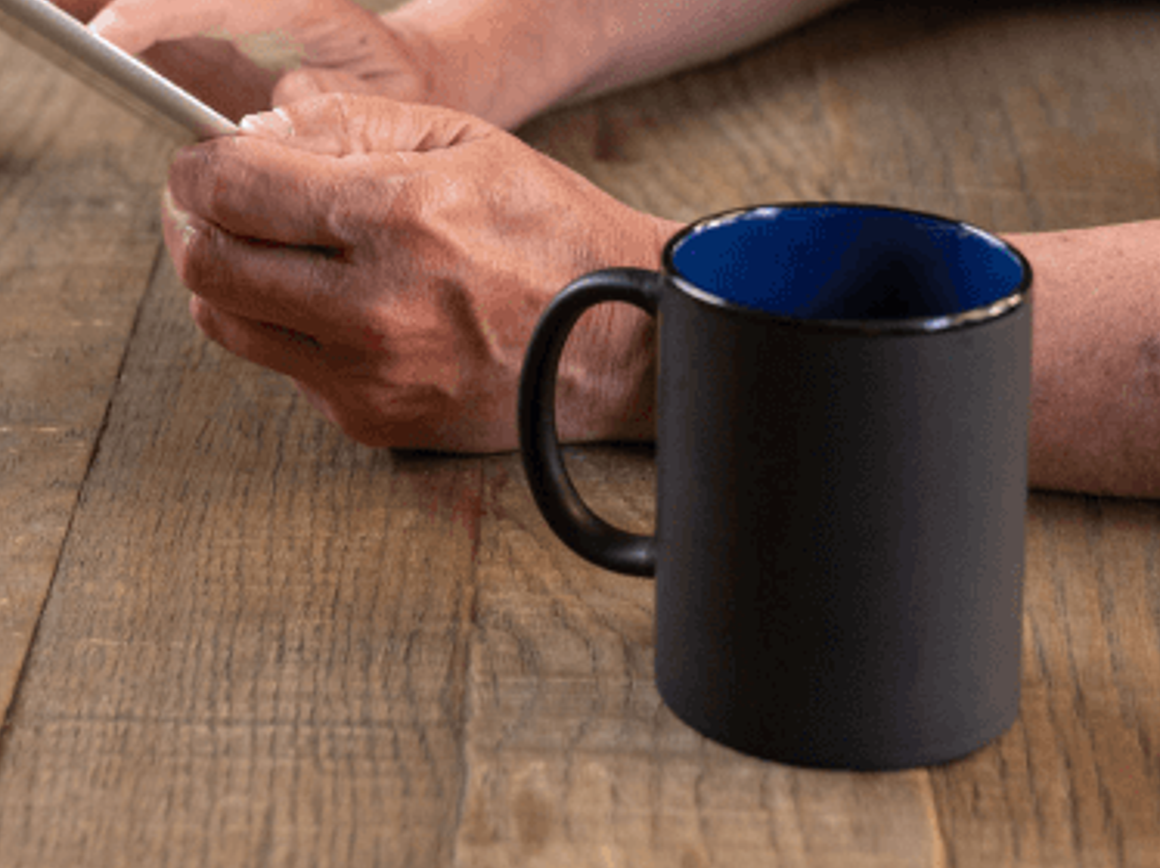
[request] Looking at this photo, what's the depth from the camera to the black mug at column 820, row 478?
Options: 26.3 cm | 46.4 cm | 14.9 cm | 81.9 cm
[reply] 81.9 cm
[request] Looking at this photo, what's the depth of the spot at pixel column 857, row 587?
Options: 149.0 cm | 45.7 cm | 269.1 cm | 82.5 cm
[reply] 82.5 cm
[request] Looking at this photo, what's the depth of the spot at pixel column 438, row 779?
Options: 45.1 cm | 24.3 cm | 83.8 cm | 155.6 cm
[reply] 83.8 cm
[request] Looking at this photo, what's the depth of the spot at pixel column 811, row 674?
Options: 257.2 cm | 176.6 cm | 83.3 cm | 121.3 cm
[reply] 83.3 cm
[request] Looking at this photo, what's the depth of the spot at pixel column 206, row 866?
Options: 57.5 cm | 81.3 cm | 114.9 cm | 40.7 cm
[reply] 81.3 cm
